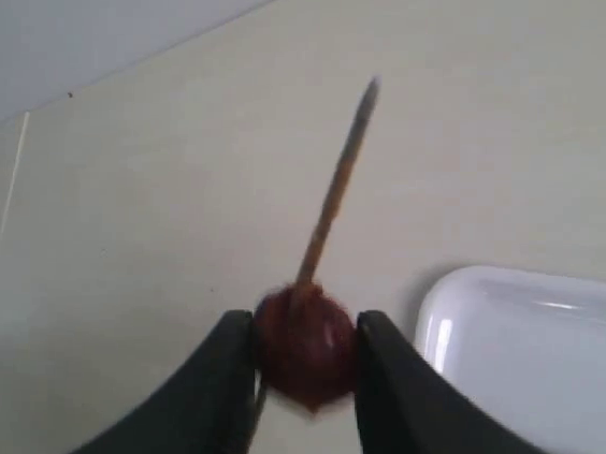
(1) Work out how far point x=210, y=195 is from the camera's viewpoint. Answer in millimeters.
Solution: Approximately 413 mm.
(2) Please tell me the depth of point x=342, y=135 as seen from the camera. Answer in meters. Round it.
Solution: Approximately 0.33 m.
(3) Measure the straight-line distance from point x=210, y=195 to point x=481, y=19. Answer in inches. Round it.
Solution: Approximately 9 in.
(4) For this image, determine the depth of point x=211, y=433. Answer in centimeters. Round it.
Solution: Approximately 7 cm.
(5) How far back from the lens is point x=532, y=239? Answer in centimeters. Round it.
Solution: Approximately 24 cm.
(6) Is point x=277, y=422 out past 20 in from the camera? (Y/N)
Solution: N.
